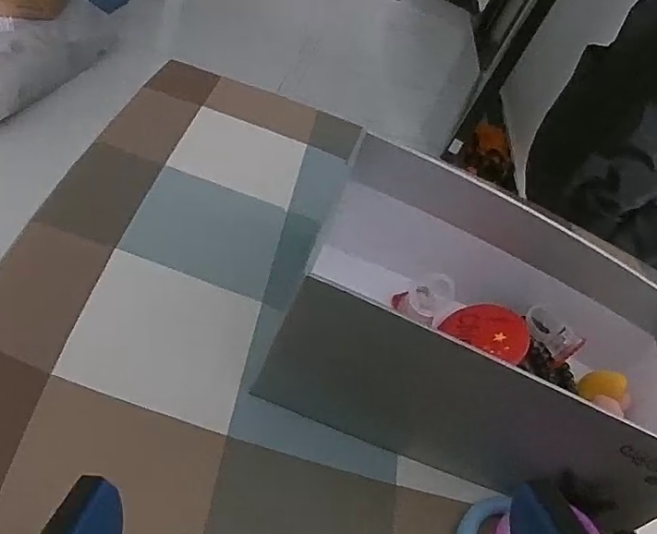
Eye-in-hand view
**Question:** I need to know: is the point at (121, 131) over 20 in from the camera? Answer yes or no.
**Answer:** no

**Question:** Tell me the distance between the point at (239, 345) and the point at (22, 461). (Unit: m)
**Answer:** ~0.091 m

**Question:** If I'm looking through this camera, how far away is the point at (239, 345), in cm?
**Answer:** About 21.2 cm from the camera.

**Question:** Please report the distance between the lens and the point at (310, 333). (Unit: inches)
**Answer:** It's about 6.8 in away.

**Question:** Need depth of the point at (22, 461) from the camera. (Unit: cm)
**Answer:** The camera is 15.0 cm from the point at (22, 461).

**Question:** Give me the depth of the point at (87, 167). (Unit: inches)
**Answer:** About 9.7 in from the camera.

